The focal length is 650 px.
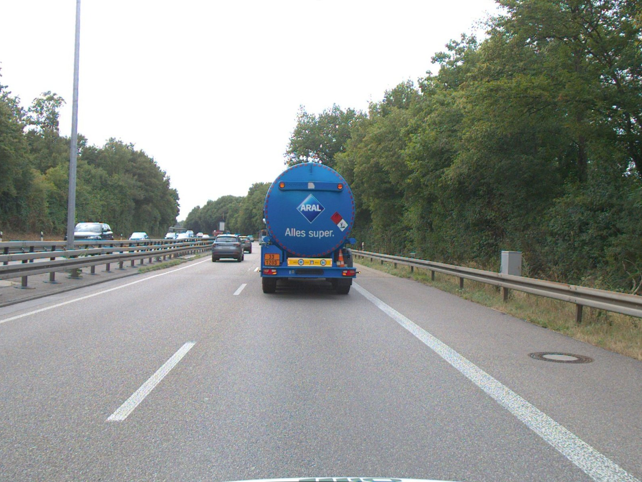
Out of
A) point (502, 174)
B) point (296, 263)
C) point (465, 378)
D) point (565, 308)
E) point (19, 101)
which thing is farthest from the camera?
point (19, 101)

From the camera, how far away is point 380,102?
52758 mm

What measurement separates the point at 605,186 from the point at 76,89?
1745 centimetres

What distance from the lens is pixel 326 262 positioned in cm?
1597

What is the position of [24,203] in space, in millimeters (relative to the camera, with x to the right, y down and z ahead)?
(-27907, -3420, 60824)

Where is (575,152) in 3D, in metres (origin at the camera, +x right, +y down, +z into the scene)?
(9.47, -3.14, 24.13)

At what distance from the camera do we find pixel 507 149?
77.4 feet

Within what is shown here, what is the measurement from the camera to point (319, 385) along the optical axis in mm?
6807

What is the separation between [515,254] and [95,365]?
14261 millimetres

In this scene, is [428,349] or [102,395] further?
[428,349]

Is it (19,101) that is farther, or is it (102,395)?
(19,101)

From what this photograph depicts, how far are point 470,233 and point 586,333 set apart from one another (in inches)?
727

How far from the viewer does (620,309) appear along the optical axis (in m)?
10.5

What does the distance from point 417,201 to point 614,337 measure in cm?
2954

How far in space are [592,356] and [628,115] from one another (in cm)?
1253

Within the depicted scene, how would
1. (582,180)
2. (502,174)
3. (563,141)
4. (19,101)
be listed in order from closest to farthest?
1. (582,180)
2. (502,174)
3. (563,141)
4. (19,101)

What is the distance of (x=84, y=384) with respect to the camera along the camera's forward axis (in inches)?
266

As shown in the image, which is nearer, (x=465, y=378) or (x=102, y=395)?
(x=102, y=395)

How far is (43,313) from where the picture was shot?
12.8 metres

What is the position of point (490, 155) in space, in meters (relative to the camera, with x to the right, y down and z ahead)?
(6.58, -3.17, 25.20)

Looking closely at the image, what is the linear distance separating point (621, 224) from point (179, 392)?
13.6 m

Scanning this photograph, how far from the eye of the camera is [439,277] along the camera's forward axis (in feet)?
80.8

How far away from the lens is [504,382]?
7186 mm
